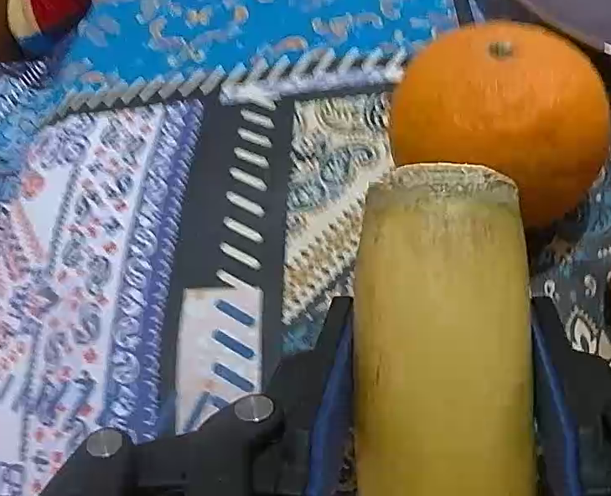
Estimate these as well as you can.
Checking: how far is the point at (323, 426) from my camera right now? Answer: 3.1 in
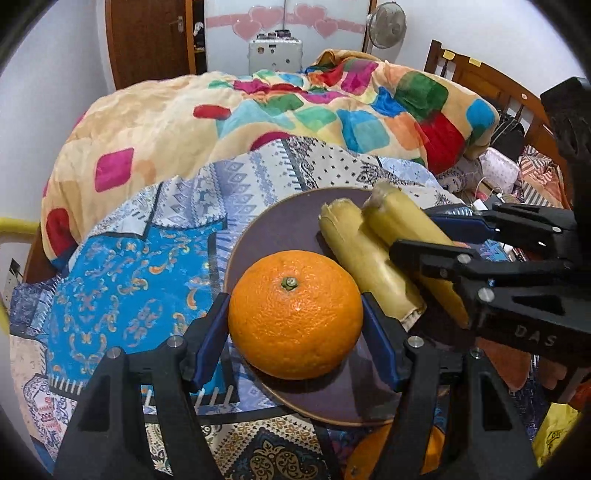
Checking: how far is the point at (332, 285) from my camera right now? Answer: 3.7 in
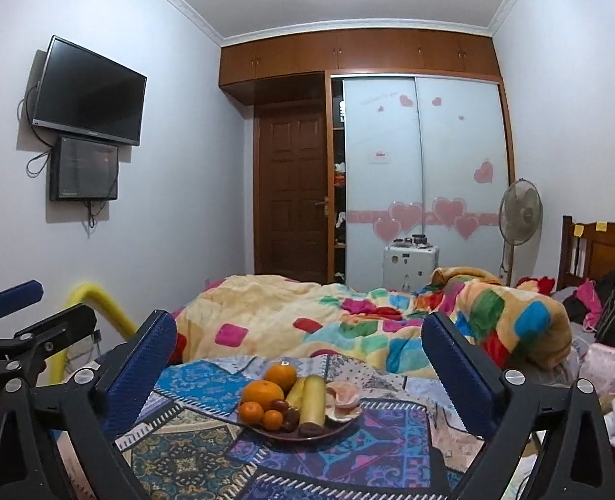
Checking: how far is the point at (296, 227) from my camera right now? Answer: 116.5 in
